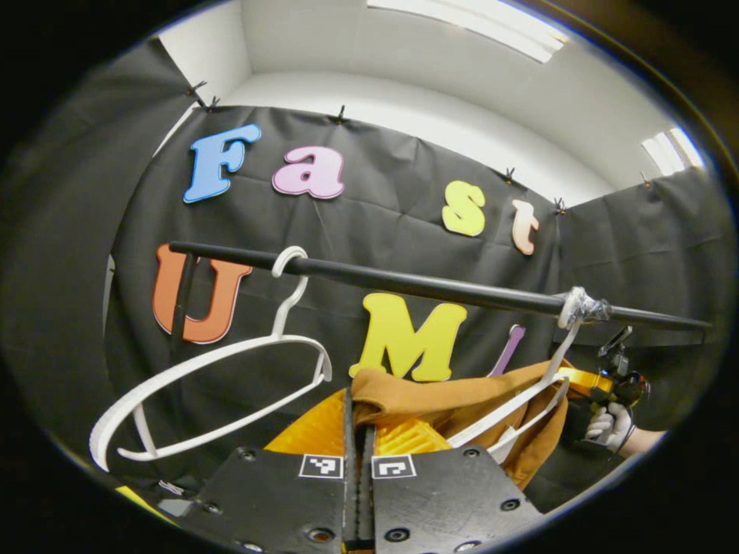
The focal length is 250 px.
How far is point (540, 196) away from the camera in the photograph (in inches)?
35.30

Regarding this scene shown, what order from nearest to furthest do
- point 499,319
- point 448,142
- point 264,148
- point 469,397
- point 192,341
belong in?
point 469,397, point 192,341, point 264,148, point 499,319, point 448,142

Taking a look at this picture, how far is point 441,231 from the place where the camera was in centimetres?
73.5

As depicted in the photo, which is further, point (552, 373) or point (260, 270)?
point (260, 270)

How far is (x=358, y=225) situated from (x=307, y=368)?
0.45m

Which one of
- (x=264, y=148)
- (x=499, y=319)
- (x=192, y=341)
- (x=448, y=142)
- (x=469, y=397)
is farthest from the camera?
(x=448, y=142)

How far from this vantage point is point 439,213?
741 millimetres

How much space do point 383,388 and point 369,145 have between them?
0.83 m

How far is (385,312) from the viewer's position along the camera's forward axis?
2.055ft

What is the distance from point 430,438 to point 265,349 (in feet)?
1.80

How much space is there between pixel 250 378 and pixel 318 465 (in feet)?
1.95

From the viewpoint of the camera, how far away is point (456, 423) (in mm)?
138

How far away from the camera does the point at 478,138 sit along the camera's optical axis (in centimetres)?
116.0

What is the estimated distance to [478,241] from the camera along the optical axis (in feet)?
2.54

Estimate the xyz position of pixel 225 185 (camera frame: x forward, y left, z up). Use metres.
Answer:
(0.582, 0.407, 0.301)

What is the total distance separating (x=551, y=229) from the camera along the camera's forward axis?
888mm

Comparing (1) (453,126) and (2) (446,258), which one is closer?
(2) (446,258)

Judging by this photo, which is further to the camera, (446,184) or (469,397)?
(446,184)

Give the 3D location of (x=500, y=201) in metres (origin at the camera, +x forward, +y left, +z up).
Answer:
(0.822, -0.502, 0.331)

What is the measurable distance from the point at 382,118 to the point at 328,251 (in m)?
0.97

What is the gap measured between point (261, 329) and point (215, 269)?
0.20 meters

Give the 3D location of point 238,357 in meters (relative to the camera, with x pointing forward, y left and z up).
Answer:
(0.518, 0.318, -0.220)

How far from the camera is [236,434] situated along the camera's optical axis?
514 mm
